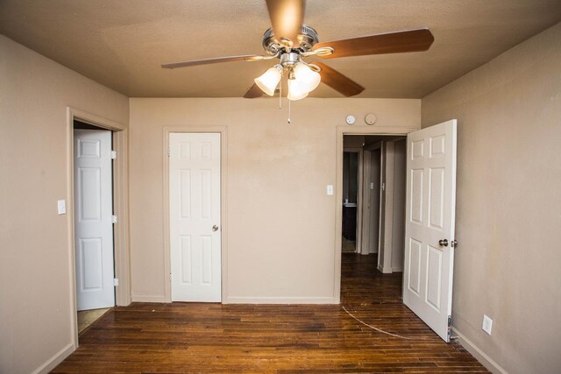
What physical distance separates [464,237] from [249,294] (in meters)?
2.31

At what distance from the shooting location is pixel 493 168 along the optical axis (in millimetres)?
2070

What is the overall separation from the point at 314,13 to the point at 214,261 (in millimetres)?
2677

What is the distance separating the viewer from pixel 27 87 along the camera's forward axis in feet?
6.15

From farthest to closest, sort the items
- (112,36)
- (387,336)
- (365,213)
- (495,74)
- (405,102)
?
(365,213) → (405,102) → (387,336) → (495,74) → (112,36)

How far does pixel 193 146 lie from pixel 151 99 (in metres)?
0.73

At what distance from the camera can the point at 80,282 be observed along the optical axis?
2.93 meters

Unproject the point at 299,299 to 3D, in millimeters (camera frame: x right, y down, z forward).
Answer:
(223, 1330, 3121)

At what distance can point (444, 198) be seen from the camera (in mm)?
2398

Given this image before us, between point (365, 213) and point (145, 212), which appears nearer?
point (145, 212)

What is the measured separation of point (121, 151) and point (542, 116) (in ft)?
12.3

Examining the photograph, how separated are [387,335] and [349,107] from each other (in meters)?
2.43

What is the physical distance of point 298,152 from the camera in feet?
10.2

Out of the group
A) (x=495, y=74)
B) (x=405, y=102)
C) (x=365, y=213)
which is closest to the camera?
(x=495, y=74)

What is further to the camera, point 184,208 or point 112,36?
point 184,208

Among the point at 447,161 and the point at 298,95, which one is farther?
the point at 447,161

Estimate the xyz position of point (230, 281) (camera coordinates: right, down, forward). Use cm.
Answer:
(-60, 112, 312)

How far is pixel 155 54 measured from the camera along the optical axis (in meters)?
1.99

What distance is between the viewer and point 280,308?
9.87 feet

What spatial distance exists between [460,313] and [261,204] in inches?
86.9

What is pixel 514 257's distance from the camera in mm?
1876

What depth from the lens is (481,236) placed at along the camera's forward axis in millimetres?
2182

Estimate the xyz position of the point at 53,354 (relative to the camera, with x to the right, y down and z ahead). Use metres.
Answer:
(-1.79, 1.33, 2.09)
